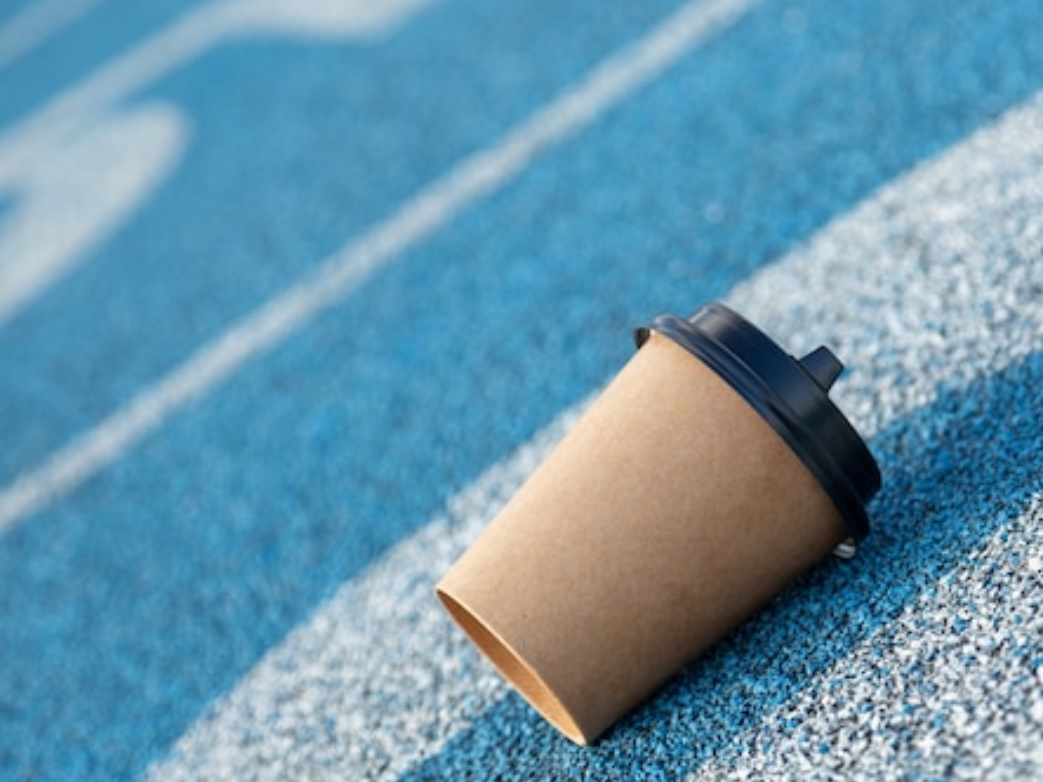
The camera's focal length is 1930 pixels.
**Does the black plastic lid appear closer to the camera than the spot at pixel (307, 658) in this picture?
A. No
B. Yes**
B

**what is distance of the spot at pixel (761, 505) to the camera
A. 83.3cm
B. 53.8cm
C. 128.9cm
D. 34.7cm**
B

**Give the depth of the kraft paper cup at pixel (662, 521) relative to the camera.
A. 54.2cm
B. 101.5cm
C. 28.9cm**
A

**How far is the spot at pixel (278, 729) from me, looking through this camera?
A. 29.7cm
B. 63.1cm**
B

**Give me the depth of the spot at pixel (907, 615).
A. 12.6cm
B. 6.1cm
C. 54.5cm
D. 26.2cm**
C

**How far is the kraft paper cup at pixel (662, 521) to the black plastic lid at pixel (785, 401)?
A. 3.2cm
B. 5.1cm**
B

